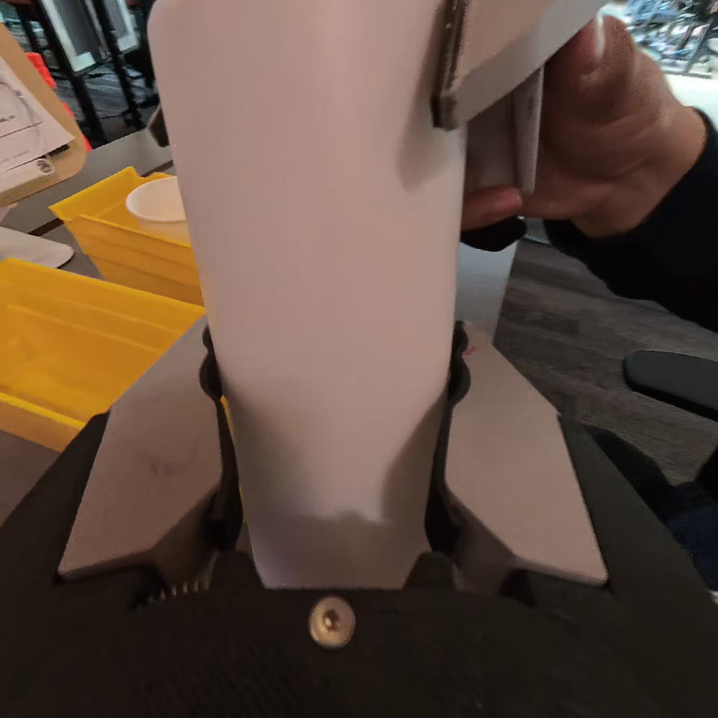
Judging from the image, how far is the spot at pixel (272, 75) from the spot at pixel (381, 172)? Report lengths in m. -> Roughly 0.024 metres.
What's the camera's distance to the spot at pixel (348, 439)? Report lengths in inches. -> Roughly 3.7 inches.
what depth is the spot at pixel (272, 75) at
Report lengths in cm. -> Roughly 6.1 centimetres.
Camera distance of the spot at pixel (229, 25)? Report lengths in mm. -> Roughly 59 millimetres.
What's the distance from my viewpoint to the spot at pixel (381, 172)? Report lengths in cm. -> Roughly 7.0 centimetres.
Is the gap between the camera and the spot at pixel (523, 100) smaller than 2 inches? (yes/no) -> No.
